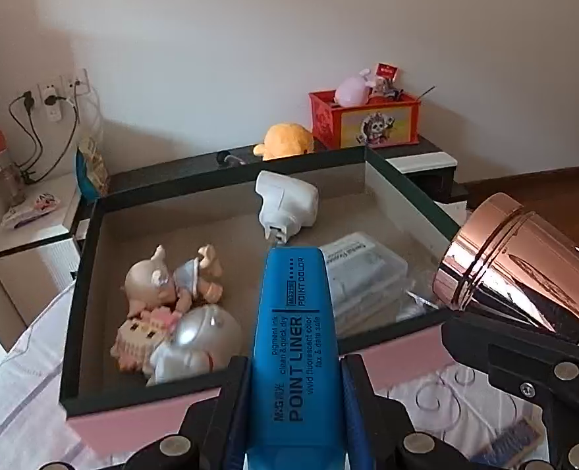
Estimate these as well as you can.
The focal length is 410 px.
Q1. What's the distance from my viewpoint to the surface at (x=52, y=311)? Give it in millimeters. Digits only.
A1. 310

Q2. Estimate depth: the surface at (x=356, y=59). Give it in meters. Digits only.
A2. 1.344

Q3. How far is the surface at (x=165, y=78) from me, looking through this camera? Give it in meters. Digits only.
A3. 1.199

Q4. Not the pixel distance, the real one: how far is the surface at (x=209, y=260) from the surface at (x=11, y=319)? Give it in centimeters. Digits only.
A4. 107.9

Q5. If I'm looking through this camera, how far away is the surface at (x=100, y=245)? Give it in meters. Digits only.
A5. 0.329

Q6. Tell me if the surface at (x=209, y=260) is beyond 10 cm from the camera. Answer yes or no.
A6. Yes

